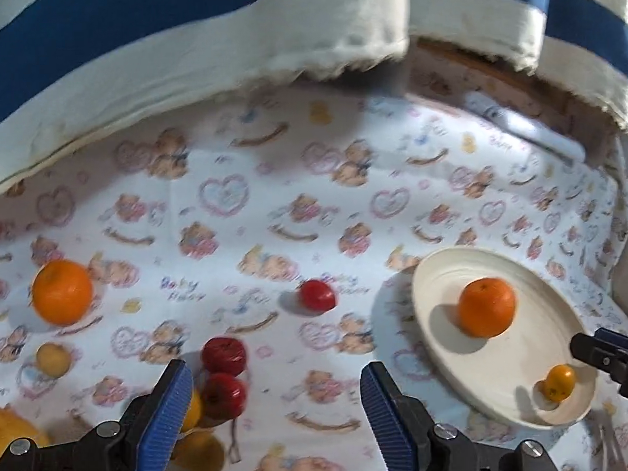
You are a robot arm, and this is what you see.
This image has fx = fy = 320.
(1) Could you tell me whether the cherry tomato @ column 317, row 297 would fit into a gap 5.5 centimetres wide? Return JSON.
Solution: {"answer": true}
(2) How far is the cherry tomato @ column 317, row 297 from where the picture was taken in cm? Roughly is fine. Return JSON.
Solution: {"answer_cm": 23}
